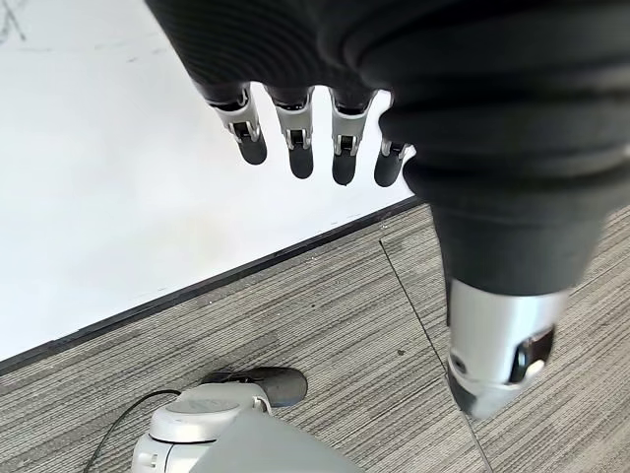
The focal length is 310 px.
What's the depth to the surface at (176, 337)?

Depth: 55.8 centimeters.

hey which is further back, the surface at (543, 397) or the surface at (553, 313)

The surface at (543, 397), it's more distant.

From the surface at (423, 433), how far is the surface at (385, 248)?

Best guess: 37.1 centimeters.

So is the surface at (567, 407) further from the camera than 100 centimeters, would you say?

No.

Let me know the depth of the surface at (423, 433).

Estimated at 60.0 centimeters.

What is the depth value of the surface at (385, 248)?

68.2 centimeters from the camera.

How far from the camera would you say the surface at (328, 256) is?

Close to 65.3 centimeters.

